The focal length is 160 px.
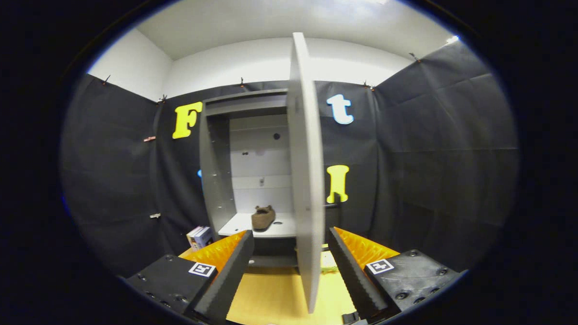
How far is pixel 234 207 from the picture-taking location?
0.798 m

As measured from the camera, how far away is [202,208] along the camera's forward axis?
975 millimetres

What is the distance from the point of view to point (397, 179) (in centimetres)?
90.7

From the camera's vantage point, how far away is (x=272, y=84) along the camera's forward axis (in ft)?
3.347

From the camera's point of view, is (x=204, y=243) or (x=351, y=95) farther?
(x=351, y=95)

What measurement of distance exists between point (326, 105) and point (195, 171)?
43.21 inches

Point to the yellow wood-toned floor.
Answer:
(273, 298)

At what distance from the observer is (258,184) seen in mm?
818

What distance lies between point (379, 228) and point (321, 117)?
1101mm

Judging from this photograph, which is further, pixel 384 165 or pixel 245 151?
pixel 384 165

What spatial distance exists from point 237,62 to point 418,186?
1.713 m

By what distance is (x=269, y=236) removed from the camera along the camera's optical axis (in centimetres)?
54.9

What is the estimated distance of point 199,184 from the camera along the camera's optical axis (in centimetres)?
97.6

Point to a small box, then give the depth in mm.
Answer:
[199, 236], 625 mm

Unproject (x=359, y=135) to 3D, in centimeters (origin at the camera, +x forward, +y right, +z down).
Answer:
(109.1, 52.6, -23.6)

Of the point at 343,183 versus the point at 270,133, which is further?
the point at 343,183

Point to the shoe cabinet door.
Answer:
(306, 177)

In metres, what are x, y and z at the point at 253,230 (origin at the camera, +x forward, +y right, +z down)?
(0.592, -0.151, 0.323)

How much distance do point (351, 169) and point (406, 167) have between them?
41.4 cm

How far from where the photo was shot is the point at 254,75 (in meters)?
1.049
